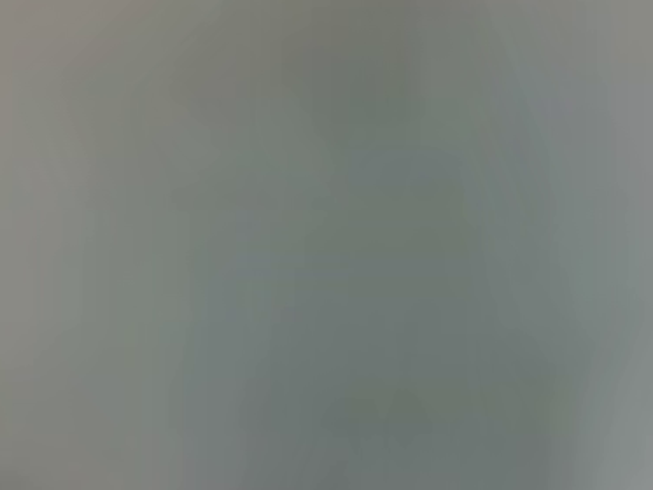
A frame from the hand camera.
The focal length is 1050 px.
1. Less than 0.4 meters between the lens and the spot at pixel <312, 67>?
yes
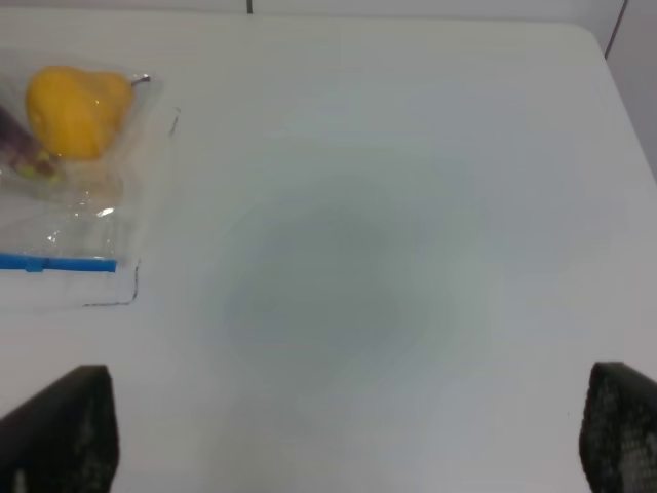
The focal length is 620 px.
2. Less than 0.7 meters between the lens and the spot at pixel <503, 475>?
yes
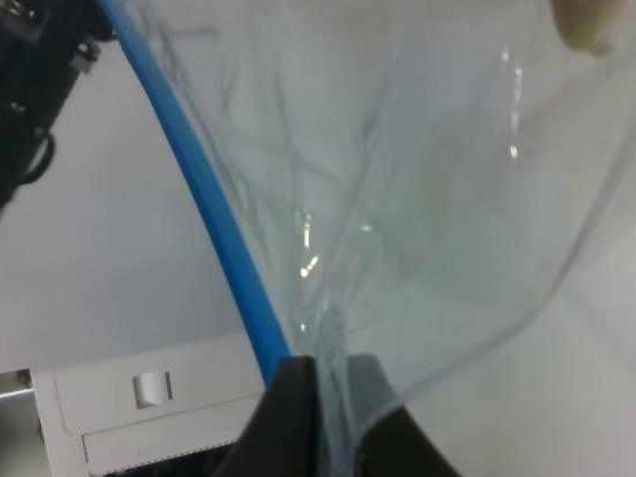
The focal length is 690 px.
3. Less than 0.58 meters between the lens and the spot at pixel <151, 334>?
no
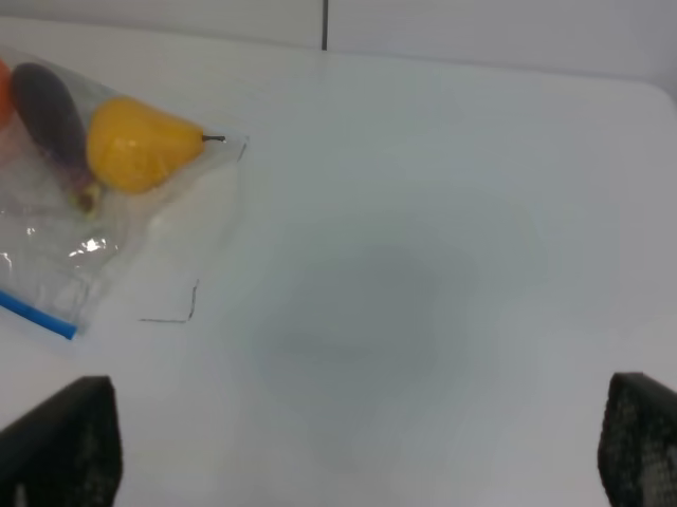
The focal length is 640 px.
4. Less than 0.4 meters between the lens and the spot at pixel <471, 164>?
no
